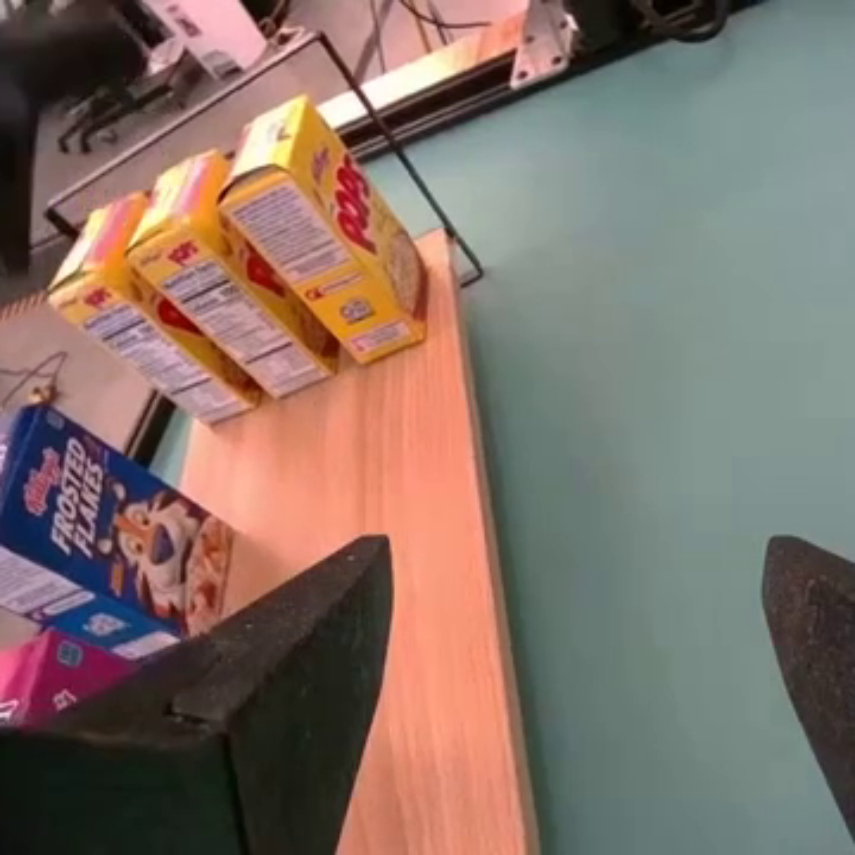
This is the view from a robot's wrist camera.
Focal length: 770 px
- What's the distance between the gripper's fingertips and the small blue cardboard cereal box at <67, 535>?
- 28.2cm
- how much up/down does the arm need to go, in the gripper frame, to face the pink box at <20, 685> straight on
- down: 8.8cm
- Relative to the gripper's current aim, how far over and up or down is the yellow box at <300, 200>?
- left: 10.8cm / up: 3.6cm
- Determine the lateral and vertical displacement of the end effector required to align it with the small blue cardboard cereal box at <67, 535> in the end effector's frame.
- left: 19.3cm / down: 9.1cm
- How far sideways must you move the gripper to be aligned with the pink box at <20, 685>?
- left: 15.3cm
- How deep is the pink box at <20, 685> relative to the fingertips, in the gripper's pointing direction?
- 8.6cm
